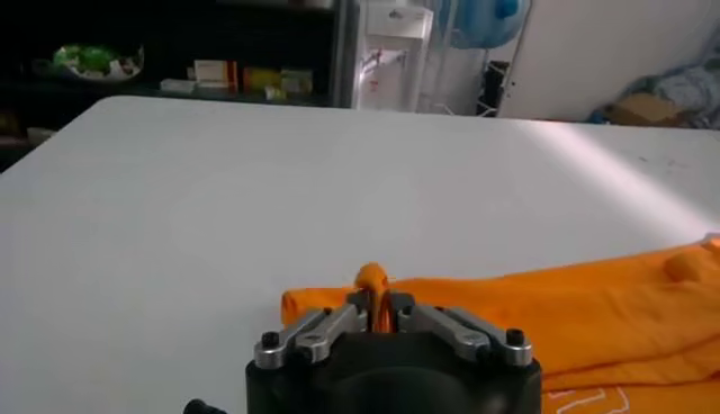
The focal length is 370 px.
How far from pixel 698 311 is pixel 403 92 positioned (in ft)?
4.70

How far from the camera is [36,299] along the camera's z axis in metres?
0.26

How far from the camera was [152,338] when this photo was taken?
0.25 metres

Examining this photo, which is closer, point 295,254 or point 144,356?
point 144,356

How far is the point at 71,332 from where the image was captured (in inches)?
9.68

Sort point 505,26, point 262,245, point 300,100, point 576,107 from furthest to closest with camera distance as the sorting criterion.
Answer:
point 576,107, point 300,100, point 505,26, point 262,245

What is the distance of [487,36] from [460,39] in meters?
0.12

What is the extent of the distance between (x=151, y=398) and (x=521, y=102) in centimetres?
223.4

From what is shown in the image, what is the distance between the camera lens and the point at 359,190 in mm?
434

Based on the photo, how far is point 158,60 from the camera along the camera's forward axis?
64.85 inches

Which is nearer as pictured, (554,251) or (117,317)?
(117,317)

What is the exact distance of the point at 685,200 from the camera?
0.50m

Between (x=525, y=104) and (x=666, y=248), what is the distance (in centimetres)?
188.7

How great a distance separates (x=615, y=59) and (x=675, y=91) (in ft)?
1.24

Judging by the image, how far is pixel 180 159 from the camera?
0.45 m

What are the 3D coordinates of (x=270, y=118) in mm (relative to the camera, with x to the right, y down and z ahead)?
(-140, -147, 577)

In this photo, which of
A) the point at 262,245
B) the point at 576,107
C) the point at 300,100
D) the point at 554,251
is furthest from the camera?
the point at 576,107

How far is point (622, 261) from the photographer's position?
0.35 metres

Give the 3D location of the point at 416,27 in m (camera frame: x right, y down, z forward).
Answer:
(0.218, -0.715, 1.426)

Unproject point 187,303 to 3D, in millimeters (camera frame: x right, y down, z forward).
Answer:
(-130, 67, 277)

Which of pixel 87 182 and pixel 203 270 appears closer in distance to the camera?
pixel 203 270

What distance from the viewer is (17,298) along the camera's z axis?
263 mm

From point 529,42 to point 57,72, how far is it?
2114 mm
